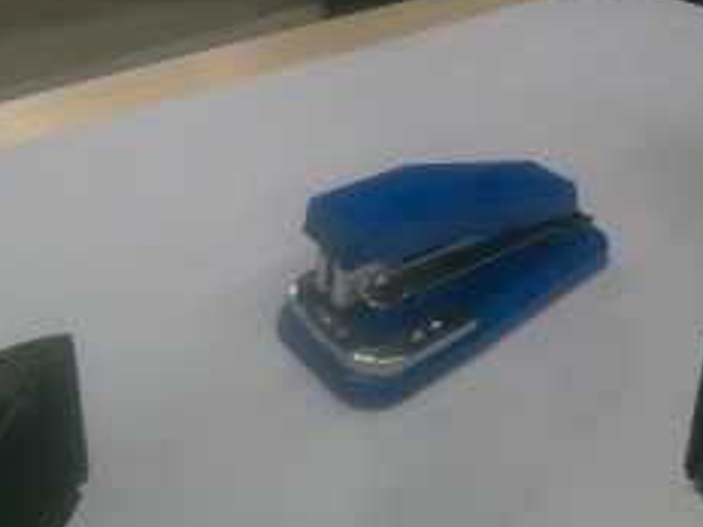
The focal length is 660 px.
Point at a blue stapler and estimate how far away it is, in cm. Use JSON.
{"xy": [395, 310], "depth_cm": 21.5}
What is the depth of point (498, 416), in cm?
21.1
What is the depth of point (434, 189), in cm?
20.5
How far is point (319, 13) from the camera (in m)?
1.68
